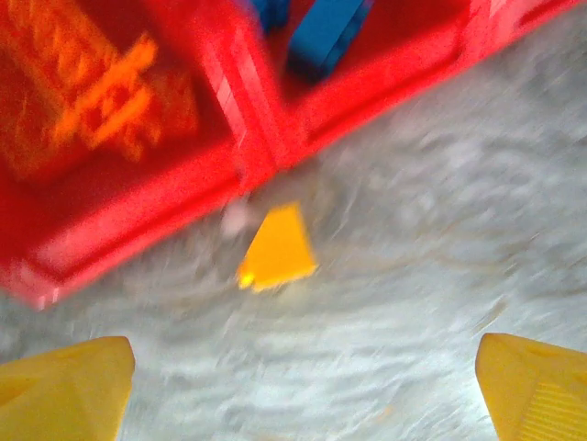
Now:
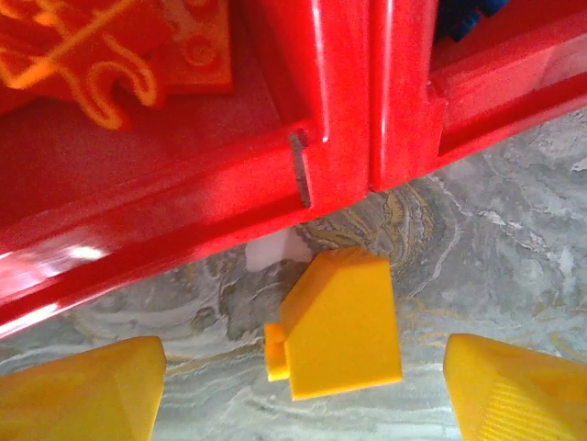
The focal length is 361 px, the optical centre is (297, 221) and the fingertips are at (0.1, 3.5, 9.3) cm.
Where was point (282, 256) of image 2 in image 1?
[246, 227]
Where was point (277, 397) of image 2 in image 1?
[258, 314]
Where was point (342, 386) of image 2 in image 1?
[282, 276]
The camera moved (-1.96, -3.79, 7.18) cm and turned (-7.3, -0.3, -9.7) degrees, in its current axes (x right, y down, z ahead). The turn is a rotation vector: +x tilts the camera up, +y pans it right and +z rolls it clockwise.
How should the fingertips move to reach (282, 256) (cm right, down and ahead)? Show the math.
Same point in image 1: (246, 227)
Lens distortion: small
With the camera's turn undone = (246, 227) rotated by (7.3, 0.3, 9.7) degrees = (251, 172)
Shift in y = 172 - 256 = -84 px
Pixels from centre = 172 - 221 = -49 px
Depth = (focal length * move down - pixels from centre * move ahead) / shift = (361 * (-3.79) - (-49) * 7.18) / (-84) = (-1368.19 - (-351.82)) / (-84) = -1016.37 / (-84) = 12.1 cm
Right of the camera = (x - centre x) * depth / focal length = (282 - 297) * 12.1 / 361 = -0.5 cm
Down from the camera = (y - centre y) * depth / focal length = (256 - 221) * 12.1 / 361 = 1.2 cm
Offset = (right, down, depth) - fingertips = (-0.5, 1.2, 12.1) - (0.1, 3.5, 9.3) = (-0.6, -2.3, 2.8) cm
Between the fingers? no
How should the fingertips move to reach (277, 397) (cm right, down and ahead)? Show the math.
Same point in image 1: (258, 314)
Lens distortion: small
With the camera's turn undone = (258, 314) rotated by (7.3, 0.3, 9.7) degrees = (250, 259)
Shift in y = 259 - 397 = -138 px
Pixels from centre = 259 - 221 = 38 px
Depth = (focal length * move down - pixels from centre * move ahead) / shift = (361 * (-3.79) - 38 * 7.18) / (-138) = (-1368.19 - 272.84) / (-138) = -1641.03 / (-138) = 11.9 cm
Right of the camera = (x - centre x) * depth / focal length = (277 - 297) * 11.9 / 361 = -0.7 cm
Down from the camera = (y - centre y) * depth / focal length = (397 - 221) * 11.9 / 361 = 5.8 cm
Offset = (right, down, depth) - fingertips = (-0.7, 5.8, 11.9) - (0.1, 3.5, 9.3) = (-0.8, 2.3, 2.6) cm
Between the fingers? no
